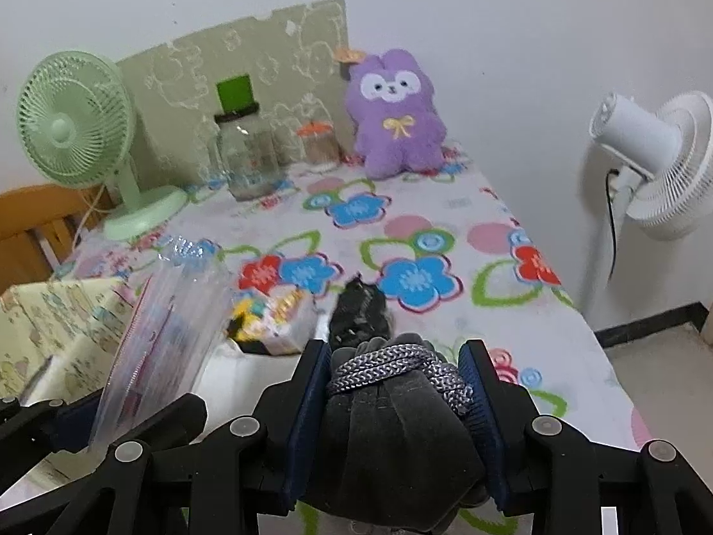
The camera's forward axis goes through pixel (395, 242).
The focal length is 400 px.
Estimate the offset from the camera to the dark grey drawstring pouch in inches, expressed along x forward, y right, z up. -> (3.3, 0.0, -1.9)
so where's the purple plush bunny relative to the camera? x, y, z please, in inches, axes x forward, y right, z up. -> (21.4, 0.5, 6.7)
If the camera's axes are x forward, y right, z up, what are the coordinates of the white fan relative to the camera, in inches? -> (20.2, 18.6, 6.3)
